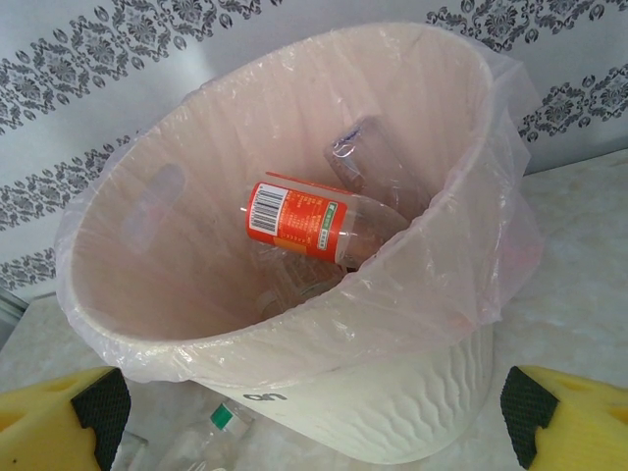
- Reading across the image the way English is read, which one comes later, the thin pinkish liner at pixel [500, 195] or the unlabelled bottle at pixel [359, 157]?
- The thin pinkish liner.
- A list of the two items meant to run from right to left was accidentally written left to right. Which item heads that mistaken list, the unlabelled bottle at pixel [359, 157] or the thin pinkish liner at pixel [500, 195]?
- The unlabelled bottle.
- Suppose a laser rangefinder on the camera measures both. Which reflection returns later, the thin pinkish liner at pixel [500, 195] or the unlabelled bottle at pixel [359, 157]?
- The unlabelled bottle.
- If a cord tied at the lens exactly reached the orange-labelled bottle at pixel [304, 221], would it be too short for the thin pinkish liner at pixel [500, 195]?
- No.
